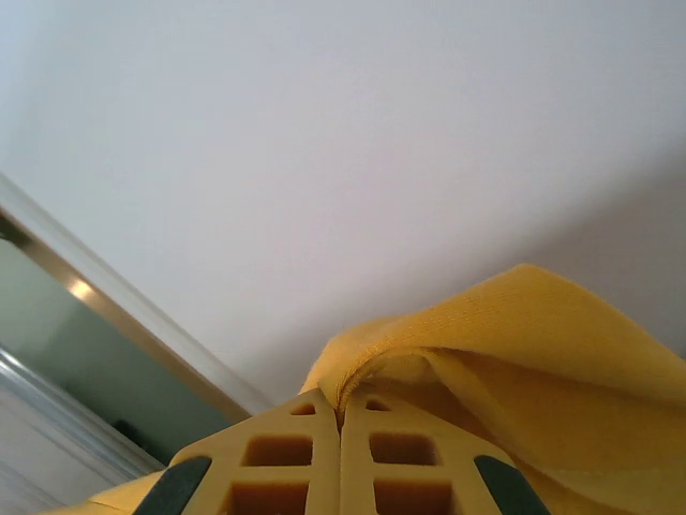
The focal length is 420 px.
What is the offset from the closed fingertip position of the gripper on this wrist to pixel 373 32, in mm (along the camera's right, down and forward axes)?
(39, -299, 407)

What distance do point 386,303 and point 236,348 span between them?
311 mm

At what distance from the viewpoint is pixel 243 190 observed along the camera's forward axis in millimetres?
634

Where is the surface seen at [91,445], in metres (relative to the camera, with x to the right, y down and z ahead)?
(-0.509, 0.390, 0.855)

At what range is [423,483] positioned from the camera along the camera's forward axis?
59 mm

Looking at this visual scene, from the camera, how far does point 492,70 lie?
0.495m

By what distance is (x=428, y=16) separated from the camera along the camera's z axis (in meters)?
0.482

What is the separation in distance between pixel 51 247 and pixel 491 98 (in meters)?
0.766

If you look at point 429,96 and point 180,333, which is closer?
point 429,96

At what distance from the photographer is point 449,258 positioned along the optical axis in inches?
24.42

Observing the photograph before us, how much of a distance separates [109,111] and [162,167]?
4.19 inches

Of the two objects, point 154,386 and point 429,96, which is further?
point 154,386

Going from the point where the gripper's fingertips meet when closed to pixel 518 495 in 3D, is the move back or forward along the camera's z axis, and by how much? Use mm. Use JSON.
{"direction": "back", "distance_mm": 38}

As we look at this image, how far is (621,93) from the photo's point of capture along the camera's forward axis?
480 mm

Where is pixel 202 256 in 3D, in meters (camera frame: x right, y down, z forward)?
(-0.233, 0.004, 0.710)

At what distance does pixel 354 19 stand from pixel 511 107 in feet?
0.711

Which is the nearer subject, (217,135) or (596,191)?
(596,191)

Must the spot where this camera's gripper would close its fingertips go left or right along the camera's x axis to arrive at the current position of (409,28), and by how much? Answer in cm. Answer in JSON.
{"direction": "right", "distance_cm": 8.1}

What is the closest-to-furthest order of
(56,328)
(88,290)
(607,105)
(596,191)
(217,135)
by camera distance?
(607,105) < (596,191) < (217,135) < (88,290) < (56,328)

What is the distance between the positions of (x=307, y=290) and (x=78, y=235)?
0.422 metres

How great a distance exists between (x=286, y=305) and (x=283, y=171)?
9.33 inches

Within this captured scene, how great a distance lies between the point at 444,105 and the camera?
524mm

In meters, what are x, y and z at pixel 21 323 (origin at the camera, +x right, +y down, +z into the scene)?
(-2.335, 0.503, 3.067)

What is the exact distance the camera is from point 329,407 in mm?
81

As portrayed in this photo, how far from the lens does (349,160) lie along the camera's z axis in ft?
1.905

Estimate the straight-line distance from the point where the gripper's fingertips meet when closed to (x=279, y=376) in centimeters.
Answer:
75.2

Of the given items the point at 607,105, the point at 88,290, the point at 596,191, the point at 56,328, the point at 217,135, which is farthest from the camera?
the point at 56,328
